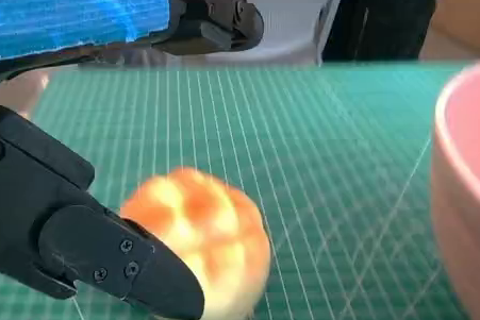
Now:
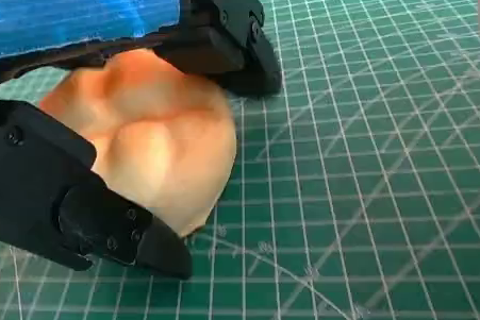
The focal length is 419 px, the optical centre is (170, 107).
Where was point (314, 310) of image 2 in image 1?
out of view
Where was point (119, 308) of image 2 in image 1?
out of view
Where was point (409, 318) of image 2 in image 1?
out of view
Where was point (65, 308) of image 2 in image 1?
out of view
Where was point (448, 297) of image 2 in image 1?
out of view
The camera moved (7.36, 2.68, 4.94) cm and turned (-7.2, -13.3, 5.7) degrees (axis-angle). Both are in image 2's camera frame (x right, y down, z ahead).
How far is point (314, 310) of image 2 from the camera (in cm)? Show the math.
In image 1: out of view, so can't triangulate
Estimated depth ≈ 10.9 cm
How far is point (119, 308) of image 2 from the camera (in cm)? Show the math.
In image 1: out of view, so can't triangulate
Estimated depth ≈ 12.3 cm
